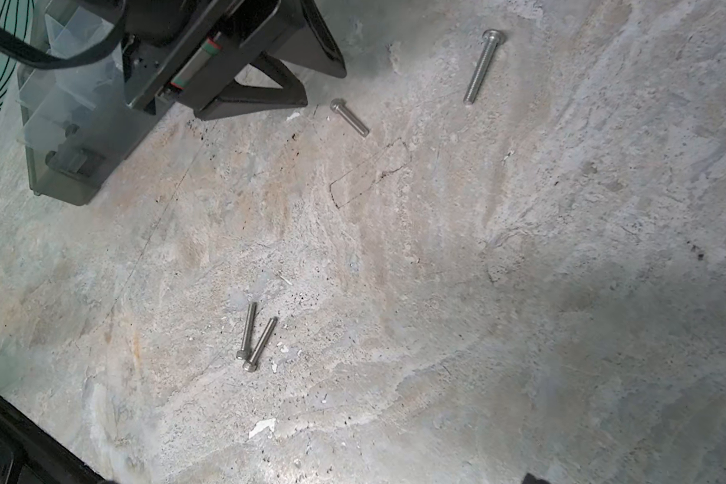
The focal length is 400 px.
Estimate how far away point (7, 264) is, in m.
0.485
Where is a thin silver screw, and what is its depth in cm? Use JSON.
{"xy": [253, 361], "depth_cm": 25.9}
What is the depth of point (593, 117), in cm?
19.2
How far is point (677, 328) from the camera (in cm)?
16.1
